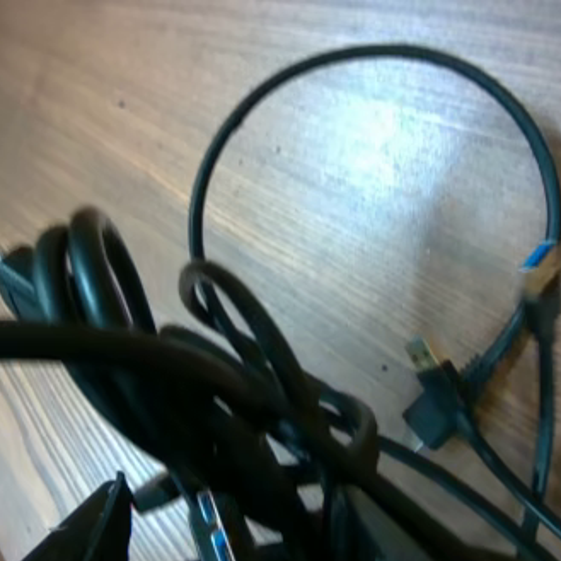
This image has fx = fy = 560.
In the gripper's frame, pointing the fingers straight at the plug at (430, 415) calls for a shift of 8.5 cm right and 7.2 cm down.
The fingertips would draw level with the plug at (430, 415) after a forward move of 12.7 cm.
